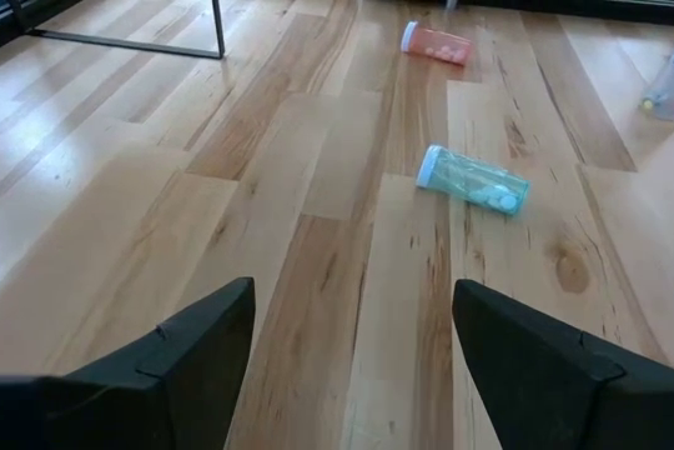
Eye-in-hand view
**Question:** Does the width of the teal bottle exceed 5 cm?
**Answer:** no

**Question:** Next: overall length of the teal bottle. Use cm. A rough figure will do. Use a full sentence.
**Answer:** The real-world length of the teal bottle comes to approximately 6 cm.

**Question:** camera to the teal bottle distance pls
Use cm. A rough figure will do. Use a full sentence.
**Answer:** The depth of the teal bottle is 24 cm.

